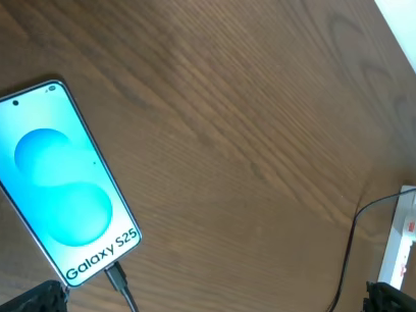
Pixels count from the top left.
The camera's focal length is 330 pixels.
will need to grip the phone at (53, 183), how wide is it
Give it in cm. 6.9 centimetres
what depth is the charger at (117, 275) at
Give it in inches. 11.1 inches
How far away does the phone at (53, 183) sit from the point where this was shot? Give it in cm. 23.9 centimetres
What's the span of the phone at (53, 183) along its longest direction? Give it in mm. 144 millimetres
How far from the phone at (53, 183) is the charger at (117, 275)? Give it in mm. 96 millimetres
